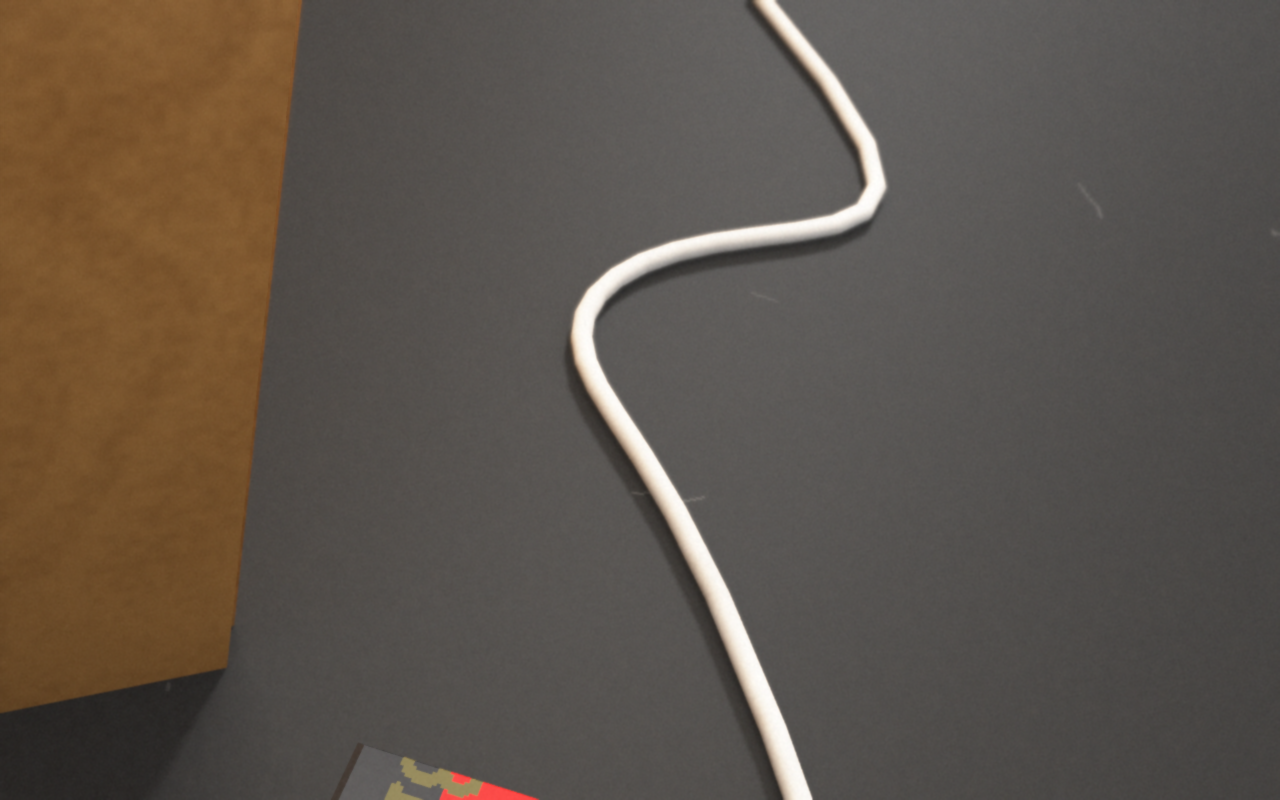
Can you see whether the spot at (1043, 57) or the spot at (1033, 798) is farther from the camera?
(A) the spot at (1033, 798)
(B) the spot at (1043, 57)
B
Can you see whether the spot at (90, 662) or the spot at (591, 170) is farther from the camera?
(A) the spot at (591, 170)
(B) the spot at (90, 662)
A
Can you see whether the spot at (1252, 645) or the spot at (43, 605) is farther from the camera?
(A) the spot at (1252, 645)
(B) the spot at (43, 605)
A
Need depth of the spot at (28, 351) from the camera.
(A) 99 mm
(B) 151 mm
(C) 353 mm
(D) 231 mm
D
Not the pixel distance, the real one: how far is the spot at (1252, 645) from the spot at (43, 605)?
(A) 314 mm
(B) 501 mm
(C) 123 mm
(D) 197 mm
D
